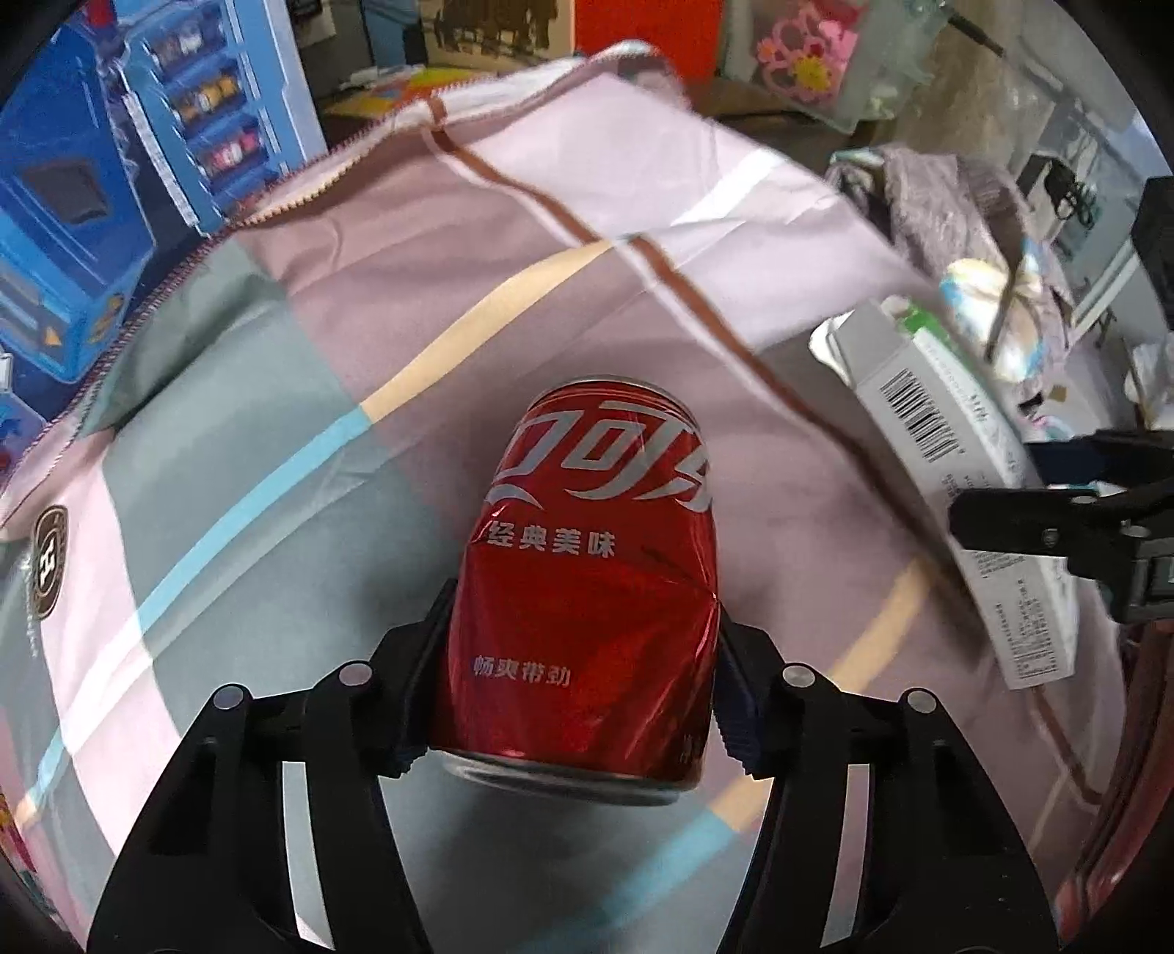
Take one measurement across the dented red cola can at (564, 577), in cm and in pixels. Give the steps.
True span ~ 5.4 cm
Opposite edges: (462, 559), (719, 606)
Span in pixels = sqrt((719 - 462)**2 + (606 - 559)**2) = 261 px
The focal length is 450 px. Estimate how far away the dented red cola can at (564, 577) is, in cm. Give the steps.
Distance from the camera = focal length * true span / span in pixels = 450 * 5.4 / 261 = 9.3 cm
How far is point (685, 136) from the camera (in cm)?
19.8
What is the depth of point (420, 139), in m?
0.212
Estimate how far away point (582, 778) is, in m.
0.070
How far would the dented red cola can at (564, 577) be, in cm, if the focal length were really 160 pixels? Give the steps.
Distance from the camera = focal length * true span / span in pixels = 160 * 5.4 / 261 = 3.3 cm
